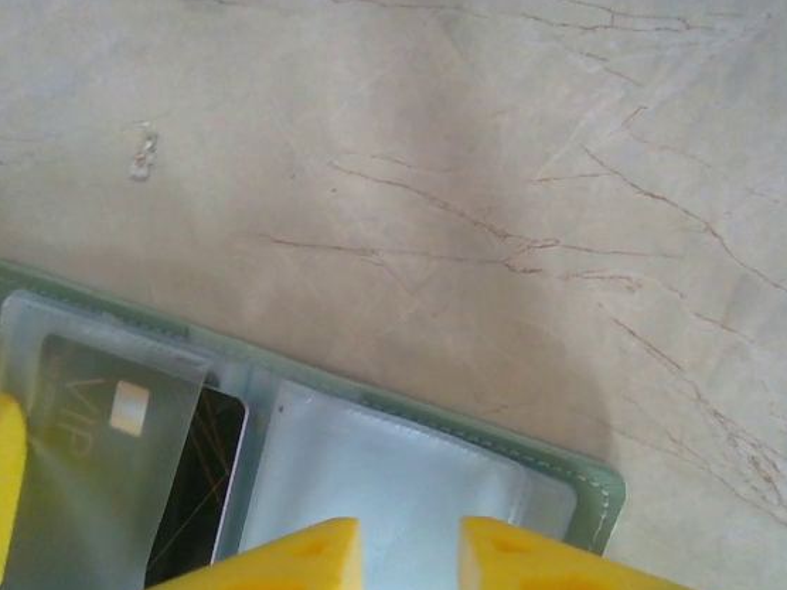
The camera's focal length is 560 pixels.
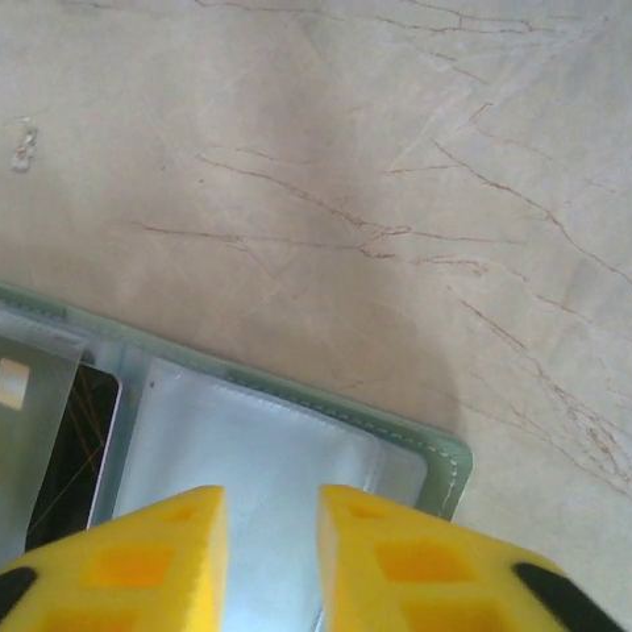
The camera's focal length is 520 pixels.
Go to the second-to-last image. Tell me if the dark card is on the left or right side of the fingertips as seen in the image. left
